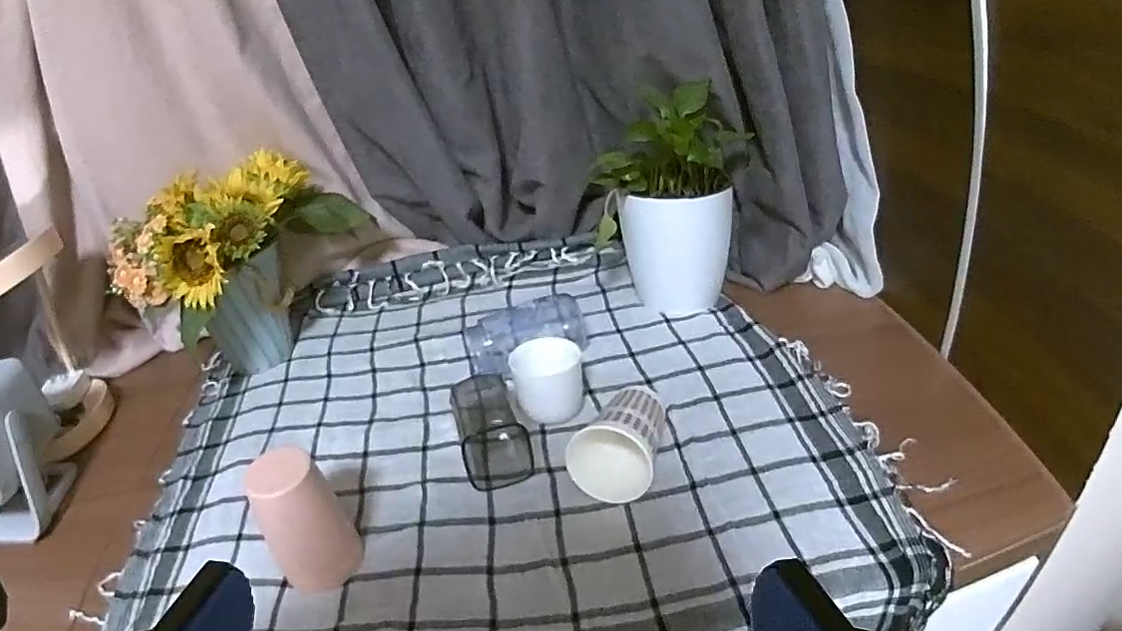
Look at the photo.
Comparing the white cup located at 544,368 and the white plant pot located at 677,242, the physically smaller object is the white cup.
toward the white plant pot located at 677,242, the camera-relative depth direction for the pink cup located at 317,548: farther
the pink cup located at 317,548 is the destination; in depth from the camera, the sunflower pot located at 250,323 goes closer
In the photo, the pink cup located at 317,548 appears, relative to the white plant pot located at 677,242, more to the left.
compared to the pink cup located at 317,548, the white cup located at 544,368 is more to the right in this shot.
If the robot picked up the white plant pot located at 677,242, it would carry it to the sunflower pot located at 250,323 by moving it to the left in the frame.
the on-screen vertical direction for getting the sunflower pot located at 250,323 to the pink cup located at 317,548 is down
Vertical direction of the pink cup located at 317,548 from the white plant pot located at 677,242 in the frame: down
